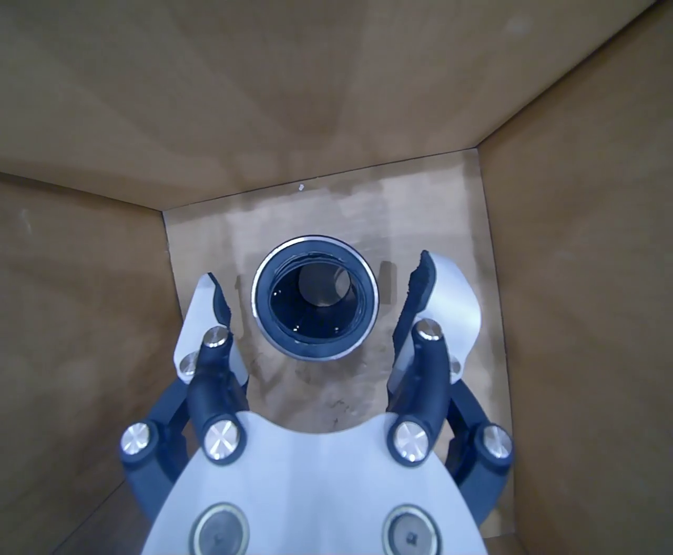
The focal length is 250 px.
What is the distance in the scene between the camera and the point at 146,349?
0.140 meters

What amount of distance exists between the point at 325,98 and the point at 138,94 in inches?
2.12

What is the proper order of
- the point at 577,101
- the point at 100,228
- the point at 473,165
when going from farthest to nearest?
1. the point at 473,165
2. the point at 100,228
3. the point at 577,101

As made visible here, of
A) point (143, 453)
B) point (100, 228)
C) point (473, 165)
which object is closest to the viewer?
point (143, 453)

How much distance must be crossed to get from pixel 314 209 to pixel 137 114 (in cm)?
10.4

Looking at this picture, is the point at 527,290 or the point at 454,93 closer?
the point at 454,93

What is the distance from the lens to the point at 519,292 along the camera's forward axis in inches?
5.43

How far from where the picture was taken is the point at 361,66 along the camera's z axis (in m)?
0.070

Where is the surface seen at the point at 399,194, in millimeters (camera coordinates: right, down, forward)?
(46, -45, 159)

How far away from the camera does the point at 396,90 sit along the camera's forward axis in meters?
0.083

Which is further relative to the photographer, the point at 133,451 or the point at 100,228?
the point at 100,228

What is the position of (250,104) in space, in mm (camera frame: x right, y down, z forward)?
(-24, -51, 78)

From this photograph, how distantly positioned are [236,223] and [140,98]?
0.104 metres

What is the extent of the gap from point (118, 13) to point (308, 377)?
7.15 inches

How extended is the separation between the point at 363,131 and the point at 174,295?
0.156m

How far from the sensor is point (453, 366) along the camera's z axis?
0.247 ft

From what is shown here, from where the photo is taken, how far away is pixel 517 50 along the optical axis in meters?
0.069

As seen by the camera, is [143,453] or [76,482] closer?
[143,453]

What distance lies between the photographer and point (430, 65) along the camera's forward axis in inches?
2.85

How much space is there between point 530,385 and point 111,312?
0.768 ft

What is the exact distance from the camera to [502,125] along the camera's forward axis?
12.7 centimetres

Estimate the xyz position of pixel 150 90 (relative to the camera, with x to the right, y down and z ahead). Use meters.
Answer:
(-0.047, -0.047, 0.064)

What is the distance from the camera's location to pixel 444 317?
82 mm
